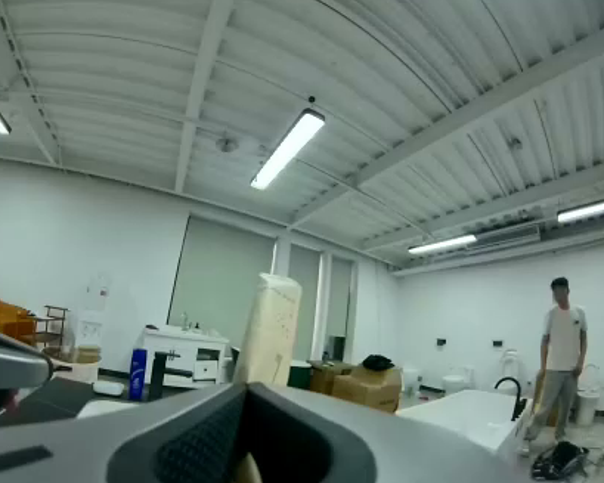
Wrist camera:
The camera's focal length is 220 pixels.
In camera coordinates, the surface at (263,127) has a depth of 86.2 inches.
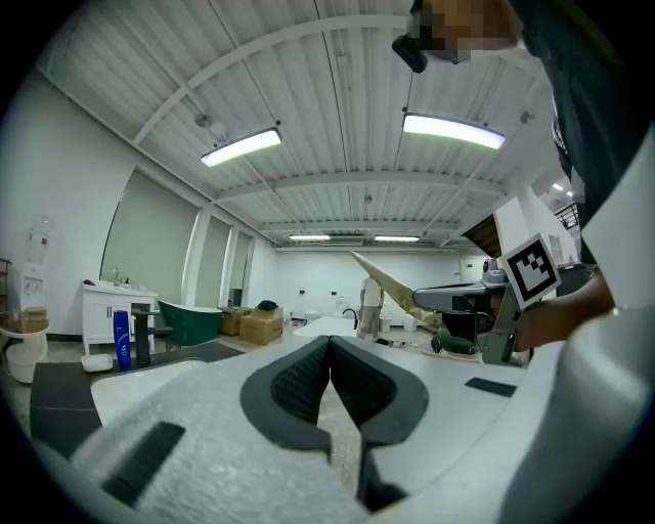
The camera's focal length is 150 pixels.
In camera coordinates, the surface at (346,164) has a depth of 83.4 inches.
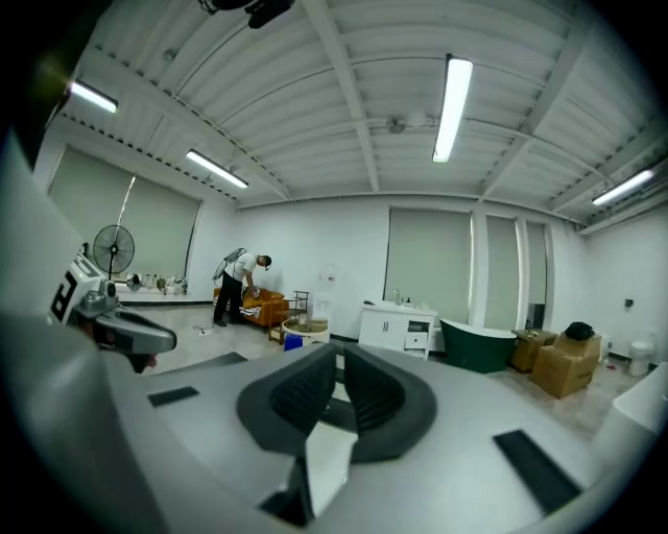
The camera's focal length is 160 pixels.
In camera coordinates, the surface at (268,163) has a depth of 94.1 inches.
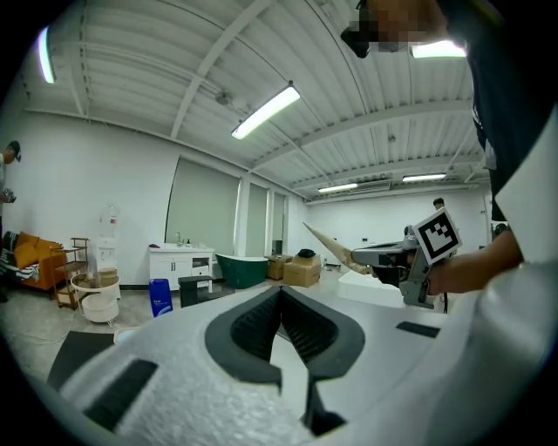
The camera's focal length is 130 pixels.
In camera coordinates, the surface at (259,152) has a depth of 111.2 inches.
